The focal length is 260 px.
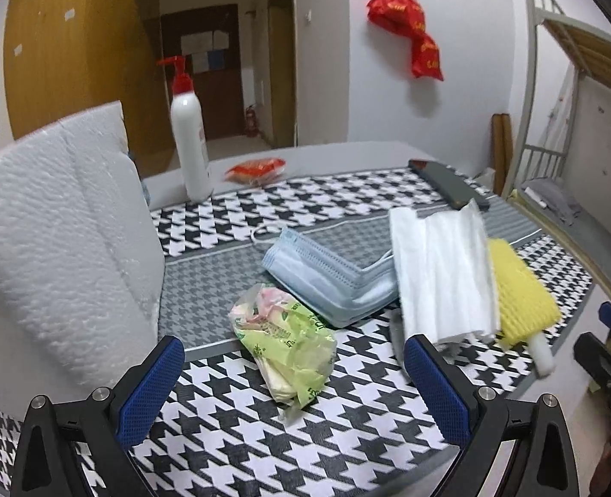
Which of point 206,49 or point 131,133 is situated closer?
point 131,133

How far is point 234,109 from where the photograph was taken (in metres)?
3.266

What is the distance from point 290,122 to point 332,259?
2684 millimetres

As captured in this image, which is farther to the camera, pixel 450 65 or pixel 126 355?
pixel 450 65

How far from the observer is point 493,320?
13.3cm

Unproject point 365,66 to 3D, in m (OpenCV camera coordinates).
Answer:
(0.311, -0.922, 1.086)

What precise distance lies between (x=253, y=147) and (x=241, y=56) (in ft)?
4.715

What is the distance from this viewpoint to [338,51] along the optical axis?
111.0cm

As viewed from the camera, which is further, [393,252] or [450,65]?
[450,65]

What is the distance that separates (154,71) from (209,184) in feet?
9.671

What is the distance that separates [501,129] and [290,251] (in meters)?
2.317

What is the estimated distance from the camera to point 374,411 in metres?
0.132

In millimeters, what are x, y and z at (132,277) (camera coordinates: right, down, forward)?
(-112, 18, 145)

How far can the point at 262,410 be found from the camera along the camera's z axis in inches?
5.23

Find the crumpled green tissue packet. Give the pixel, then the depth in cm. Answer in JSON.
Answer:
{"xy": [287, 343], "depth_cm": 13.9}

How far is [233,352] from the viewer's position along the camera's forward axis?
0.165m

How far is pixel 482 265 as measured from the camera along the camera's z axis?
0.522ft

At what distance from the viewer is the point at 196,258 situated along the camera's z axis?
24.2cm

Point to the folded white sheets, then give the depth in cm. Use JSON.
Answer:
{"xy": [441, 270], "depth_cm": 17.0}

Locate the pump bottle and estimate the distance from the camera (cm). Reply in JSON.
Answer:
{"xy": [191, 141], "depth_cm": 28.2}

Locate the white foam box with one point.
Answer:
(47, 253)
